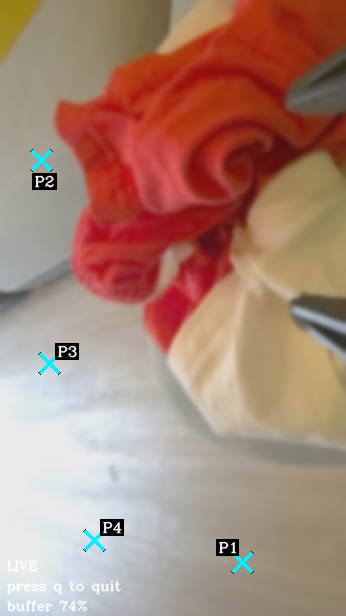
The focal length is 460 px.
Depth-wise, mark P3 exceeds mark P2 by 616 mm.
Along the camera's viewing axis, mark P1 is 727 mm out.
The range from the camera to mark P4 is 1050 mm.
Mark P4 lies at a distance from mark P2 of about 758 mm.
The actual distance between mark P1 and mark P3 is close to 825 mm.
